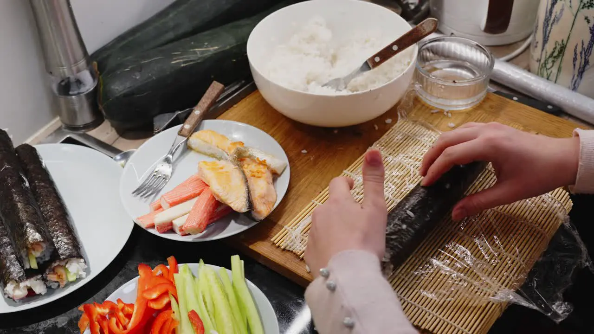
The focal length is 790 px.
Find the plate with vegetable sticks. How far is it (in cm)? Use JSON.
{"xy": [184, 303], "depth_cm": 83.8}
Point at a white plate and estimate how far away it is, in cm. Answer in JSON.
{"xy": [190, 168], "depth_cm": 100.6}
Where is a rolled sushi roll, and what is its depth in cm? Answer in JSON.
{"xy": [55, 221], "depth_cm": 90.5}
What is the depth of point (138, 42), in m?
1.136
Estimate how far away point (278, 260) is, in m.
0.901
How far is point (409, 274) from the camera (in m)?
0.872
